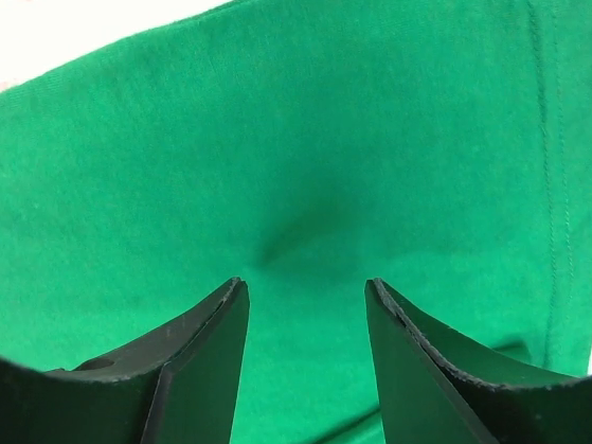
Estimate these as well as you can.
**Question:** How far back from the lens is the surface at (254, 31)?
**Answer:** Depth: 12.7cm.

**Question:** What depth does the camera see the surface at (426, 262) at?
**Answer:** 16.3cm from the camera.

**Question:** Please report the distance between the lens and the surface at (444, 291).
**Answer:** Maybe 16.9cm.

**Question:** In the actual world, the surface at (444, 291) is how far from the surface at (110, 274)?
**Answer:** My estimate is 13.4cm.

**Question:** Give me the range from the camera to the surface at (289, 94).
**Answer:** It's about 13.5cm away.

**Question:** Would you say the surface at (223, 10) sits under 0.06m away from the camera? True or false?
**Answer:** false

